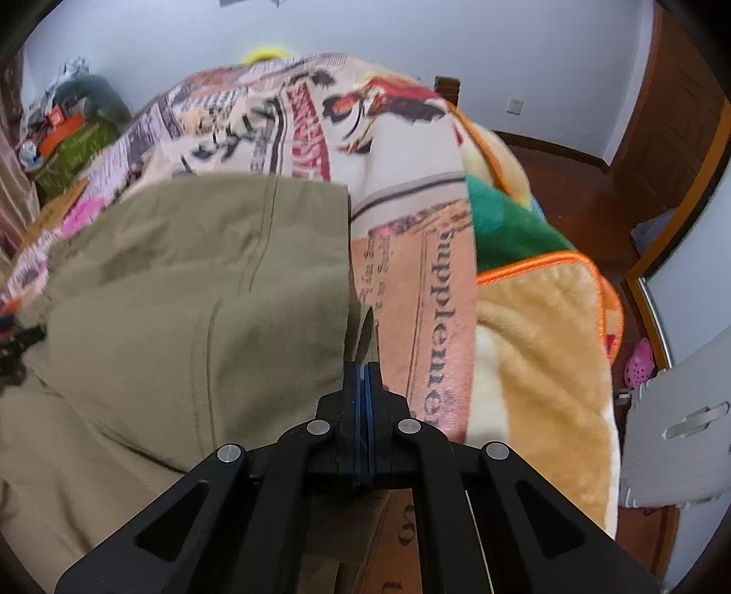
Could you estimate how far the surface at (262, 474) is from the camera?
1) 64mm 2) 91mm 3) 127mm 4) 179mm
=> 1)
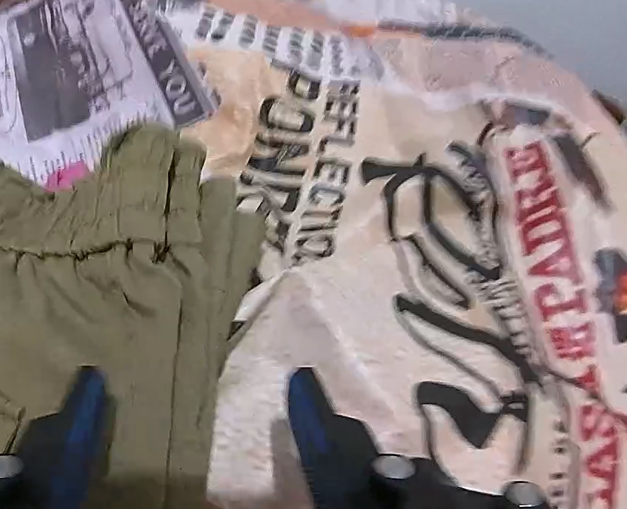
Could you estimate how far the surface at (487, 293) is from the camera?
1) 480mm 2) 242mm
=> 2)
